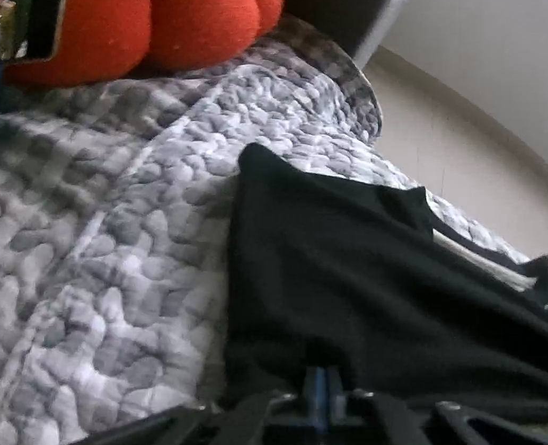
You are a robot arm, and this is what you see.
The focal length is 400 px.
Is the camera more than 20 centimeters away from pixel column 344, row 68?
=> yes
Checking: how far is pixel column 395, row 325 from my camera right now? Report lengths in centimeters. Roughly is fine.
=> approximately 18 centimeters
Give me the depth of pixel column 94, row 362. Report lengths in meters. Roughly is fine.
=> approximately 0.14 meters
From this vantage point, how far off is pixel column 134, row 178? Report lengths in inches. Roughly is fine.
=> approximately 8 inches
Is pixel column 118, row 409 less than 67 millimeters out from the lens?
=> no
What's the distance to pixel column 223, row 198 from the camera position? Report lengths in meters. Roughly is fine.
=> approximately 0.22 meters
